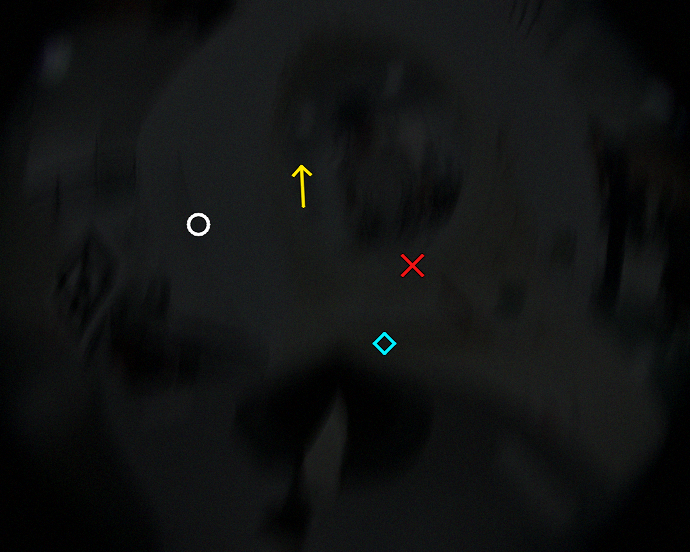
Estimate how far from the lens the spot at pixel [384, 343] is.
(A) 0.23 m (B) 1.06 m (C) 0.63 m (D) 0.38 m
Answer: D
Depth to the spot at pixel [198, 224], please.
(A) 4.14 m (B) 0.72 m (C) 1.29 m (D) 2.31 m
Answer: B
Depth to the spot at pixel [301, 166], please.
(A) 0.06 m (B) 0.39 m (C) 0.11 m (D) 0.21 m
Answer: B
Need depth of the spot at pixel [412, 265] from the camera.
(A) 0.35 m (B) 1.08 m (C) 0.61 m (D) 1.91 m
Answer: A
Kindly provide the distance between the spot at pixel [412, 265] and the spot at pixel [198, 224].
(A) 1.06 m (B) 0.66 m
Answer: A
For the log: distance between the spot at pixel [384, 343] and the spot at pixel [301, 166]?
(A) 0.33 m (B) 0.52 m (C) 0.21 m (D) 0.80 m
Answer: B
